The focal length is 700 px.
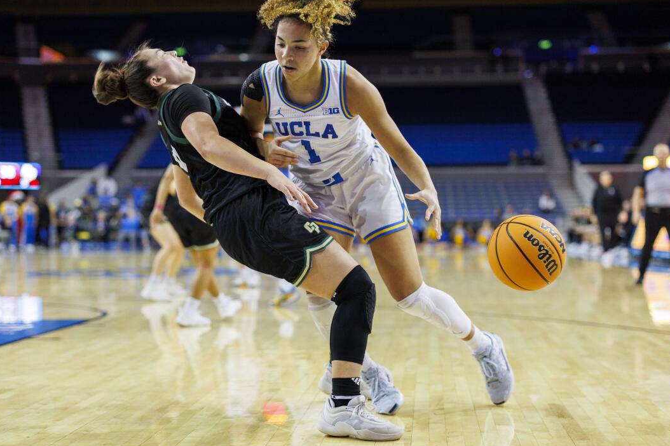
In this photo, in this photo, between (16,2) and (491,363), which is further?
(16,2)

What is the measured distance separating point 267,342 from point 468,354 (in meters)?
1.40

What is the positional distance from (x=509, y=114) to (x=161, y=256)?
22816mm

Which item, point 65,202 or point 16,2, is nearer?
point 65,202

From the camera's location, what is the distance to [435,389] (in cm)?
351

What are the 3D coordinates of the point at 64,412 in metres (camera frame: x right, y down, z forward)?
(-1.18, 0.82, 3.04)

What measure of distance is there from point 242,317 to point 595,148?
72.3ft

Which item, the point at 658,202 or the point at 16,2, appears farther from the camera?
the point at 16,2

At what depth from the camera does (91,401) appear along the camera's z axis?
3.24m

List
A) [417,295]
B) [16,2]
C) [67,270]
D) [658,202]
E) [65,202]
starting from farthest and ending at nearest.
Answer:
1. [16,2]
2. [65,202]
3. [67,270]
4. [658,202]
5. [417,295]

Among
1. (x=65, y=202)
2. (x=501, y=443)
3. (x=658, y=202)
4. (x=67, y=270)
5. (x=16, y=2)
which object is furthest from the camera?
(x=16, y=2)

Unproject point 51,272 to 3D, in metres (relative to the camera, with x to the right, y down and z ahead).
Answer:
(-4.61, 0.81, 11.34)

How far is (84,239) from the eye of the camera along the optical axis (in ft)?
68.8

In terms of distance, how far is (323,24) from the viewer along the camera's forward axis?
280 centimetres

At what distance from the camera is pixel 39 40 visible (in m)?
29.7

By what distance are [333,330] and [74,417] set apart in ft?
3.94

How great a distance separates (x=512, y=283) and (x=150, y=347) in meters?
2.56

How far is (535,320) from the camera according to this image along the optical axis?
6.05 meters

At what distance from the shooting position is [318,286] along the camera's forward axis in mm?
2646

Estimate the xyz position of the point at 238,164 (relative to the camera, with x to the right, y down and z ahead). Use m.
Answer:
(-0.35, -0.21, 2.53)

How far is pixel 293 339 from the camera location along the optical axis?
507cm

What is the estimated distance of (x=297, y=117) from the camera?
297 centimetres

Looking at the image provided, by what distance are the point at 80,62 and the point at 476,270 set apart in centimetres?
2181
